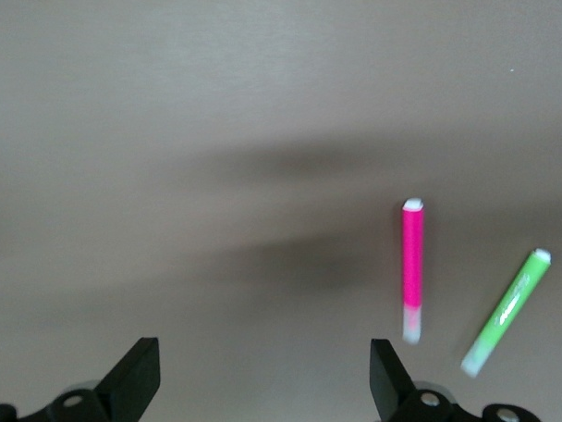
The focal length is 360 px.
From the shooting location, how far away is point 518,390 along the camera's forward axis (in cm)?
36.0

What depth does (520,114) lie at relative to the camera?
0.277m

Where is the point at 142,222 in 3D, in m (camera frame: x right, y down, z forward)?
(-0.115, 0.010, 0.301)

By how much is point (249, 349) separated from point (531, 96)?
32.2 cm

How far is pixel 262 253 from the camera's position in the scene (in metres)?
0.310

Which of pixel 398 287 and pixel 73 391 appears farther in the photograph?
pixel 398 287

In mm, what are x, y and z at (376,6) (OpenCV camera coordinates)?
(69, -146, 254)

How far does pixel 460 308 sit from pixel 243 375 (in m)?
0.217

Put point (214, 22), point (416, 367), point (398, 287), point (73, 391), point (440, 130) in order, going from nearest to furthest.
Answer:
point (73, 391) < point (214, 22) < point (440, 130) < point (398, 287) < point (416, 367)

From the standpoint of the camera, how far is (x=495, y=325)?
32.4cm

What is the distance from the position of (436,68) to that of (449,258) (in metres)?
0.160

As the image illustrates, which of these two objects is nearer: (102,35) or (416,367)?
(102,35)

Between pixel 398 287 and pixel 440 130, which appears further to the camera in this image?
pixel 398 287

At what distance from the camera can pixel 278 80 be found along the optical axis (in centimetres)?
26.9

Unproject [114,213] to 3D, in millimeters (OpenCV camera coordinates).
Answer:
(-138, 2, 298)

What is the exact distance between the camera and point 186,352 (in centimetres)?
34.0

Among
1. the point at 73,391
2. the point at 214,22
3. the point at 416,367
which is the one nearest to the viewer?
the point at 73,391

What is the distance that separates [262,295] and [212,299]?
46 millimetres

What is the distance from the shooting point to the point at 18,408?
357mm

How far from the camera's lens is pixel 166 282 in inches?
12.52

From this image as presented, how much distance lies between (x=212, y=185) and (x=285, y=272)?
0.323 ft

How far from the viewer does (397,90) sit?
0.271 m

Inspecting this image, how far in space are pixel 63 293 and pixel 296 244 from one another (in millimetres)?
212
